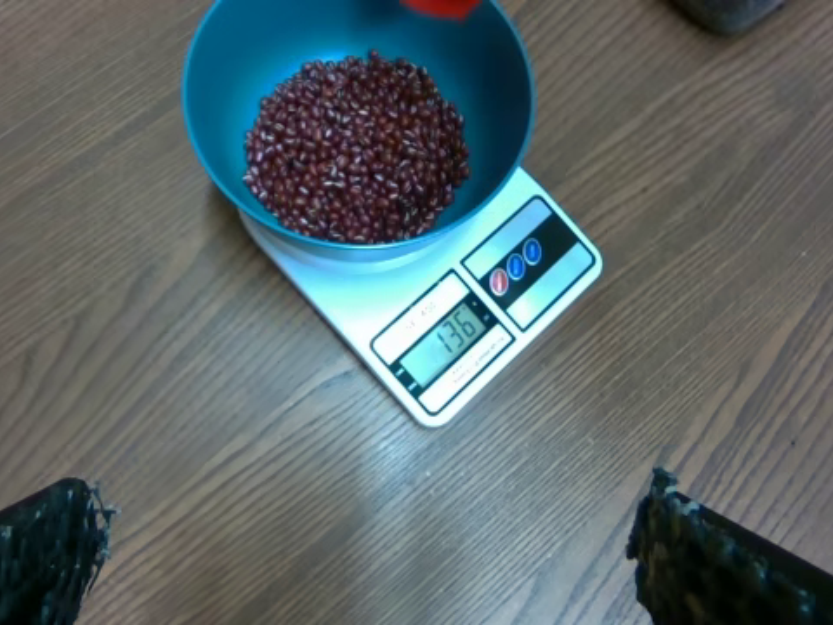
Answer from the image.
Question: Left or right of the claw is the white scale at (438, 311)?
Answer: right

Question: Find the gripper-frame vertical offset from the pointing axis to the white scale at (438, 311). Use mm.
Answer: down: 69 millimeters

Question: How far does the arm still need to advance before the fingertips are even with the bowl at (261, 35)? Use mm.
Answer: approximately 268 millimeters

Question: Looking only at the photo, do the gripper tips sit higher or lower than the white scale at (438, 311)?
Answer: lower

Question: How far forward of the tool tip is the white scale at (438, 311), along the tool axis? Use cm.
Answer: approximately 22.2 centimeters

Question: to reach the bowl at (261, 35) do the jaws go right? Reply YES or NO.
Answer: NO

